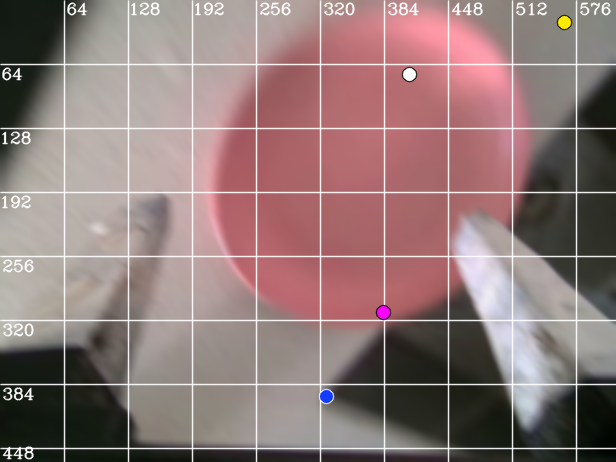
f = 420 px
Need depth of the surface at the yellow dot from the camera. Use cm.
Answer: 28.7cm
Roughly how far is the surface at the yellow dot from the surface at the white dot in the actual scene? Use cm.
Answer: 11.3cm
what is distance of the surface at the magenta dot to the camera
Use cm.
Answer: 34.5cm
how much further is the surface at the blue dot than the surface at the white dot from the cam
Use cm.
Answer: 10.1cm
